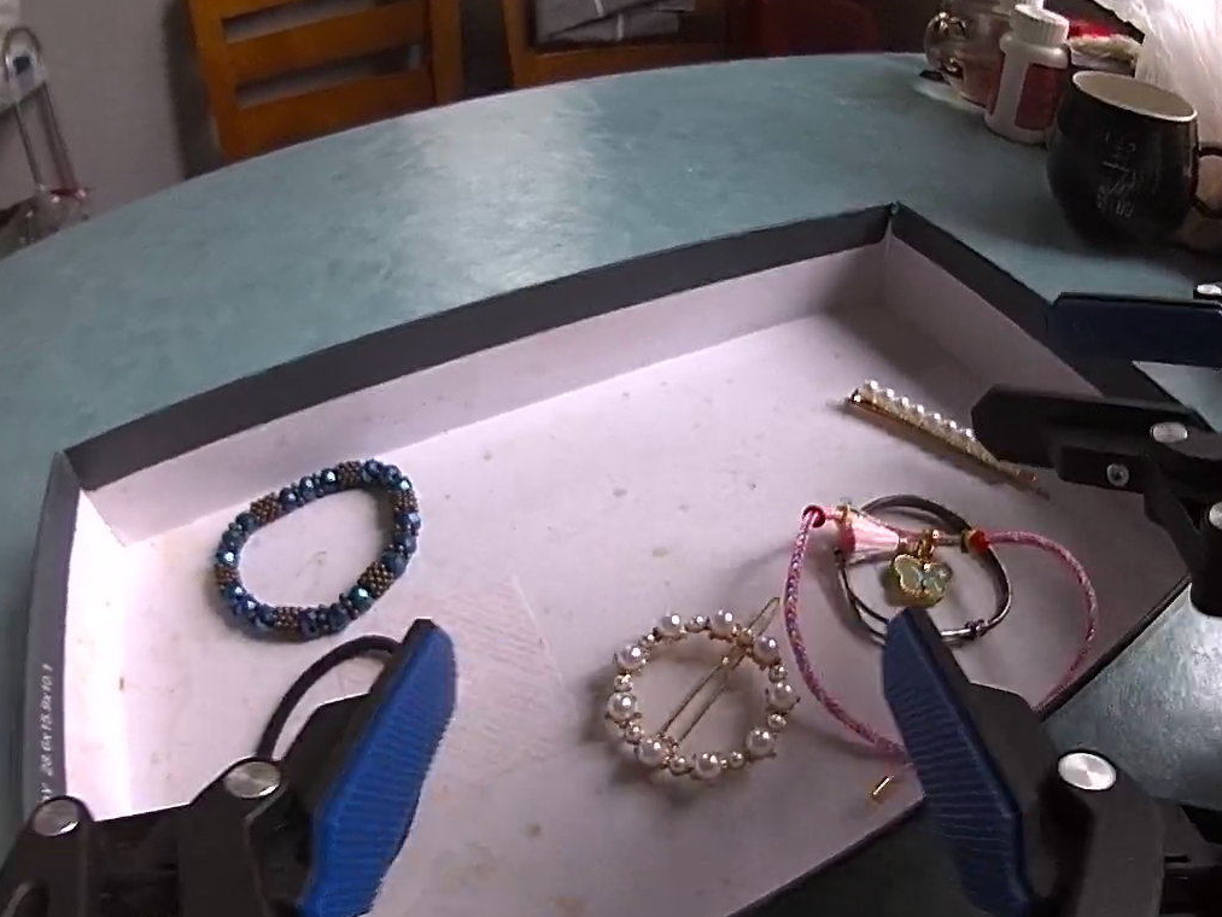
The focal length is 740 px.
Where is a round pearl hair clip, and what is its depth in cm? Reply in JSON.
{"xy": [661, 749], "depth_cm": 14.8}
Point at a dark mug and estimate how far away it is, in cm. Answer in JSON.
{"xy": [1124, 156], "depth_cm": 29.6}
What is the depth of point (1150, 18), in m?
0.318
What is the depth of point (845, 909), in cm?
12.5
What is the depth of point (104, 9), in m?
0.743
